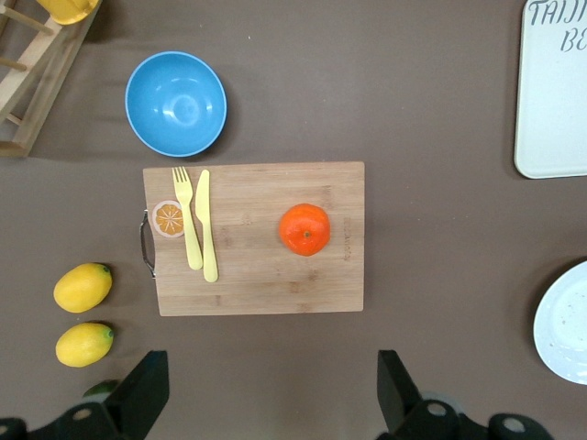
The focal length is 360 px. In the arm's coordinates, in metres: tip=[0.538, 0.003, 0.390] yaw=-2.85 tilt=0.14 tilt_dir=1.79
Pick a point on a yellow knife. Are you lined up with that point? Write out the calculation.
Yellow knife: at (203, 192)
Spot straight below the gripper: (291, 211)
Gap right in the image ≈ -0.132 m
Gap up in the image ≈ 0.025 m
Image right, in the arm's axes = (cos(yaw), sin(yaw)) = (cos(-2.85), sin(-2.85)) = (-0.958, -0.287)
Image up, in the arm's axes = (-sin(yaw), cos(yaw)) = (0.287, -0.958)
Move = gap right × image right + gap up × image up = -0.132 × (-0.958, -0.287) + 0.025 × (0.287, -0.958) = (0.134, 0.014) m
Goal = tip + move = (0.538, 0.003) + (0.134, 0.014) = (0.672, 0.017) m
Distance to move = √(0.134² + 0.014²) = 0.135 m
Lined up (within 0.02 m)? 0.135 ≥ 0.02, so no
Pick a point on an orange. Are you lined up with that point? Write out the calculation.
Orange: at (304, 226)
Spot straight below the gripper: (291, 211)
Gap right in the image ≈ 0.019 m
Gap up in the image ≈ -0.017 m
Image right, in the arm's axes = (cos(yaw), sin(yaw)) = (cos(-2.85), sin(-2.85)) = (-0.958, -0.287)
Image up, in the arm's axes = (-sin(yaw), cos(yaw)) = (0.287, -0.958)
Move = gap right × image right + gap up × image up = 0.019 × (-0.958, -0.287) + (-0.017) × (0.287, -0.958) = (-0.023, 0.011) m
Goal = tip + move = (0.538, 0.003) + (-0.023, 0.011) = (0.515, 0.014) m
Distance to move = √((-0.023)² + 0.011²) = 0.025 m
Lined up (within 0.02 m)? 0.025 ≥ 0.02, so no
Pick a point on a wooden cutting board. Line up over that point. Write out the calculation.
Wooden cutting board: at (263, 279)
Spot straight below the gripper: (291, 211)
Gap right in the image ≈ -0.047 m
Gap up in the image ≈ -0.114 m
Image right, in the arm's axes = (cos(yaw), sin(yaw)) = (cos(-2.85), sin(-2.85)) = (-0.958, -0.287)
Image up, in the arm's axes = (-sin(yaw), cos(yaw)) = (0.287, -0.958)
Move = gap right × image right + gap up × image up = -0.047 × (-0.958, -0.287) + (-0.114) × (0.287, -0.958) = (0.012, 0.123) m
Goal = tip + move = (0.538, 0.003) + (0.012, 0.123) = (0.550, 0.126) m
Distance to move = √(0.012² + 0.123²) = 0.124 m
Lined up already (within 0.02 m)? 0.124 ≥ 0.02, so no
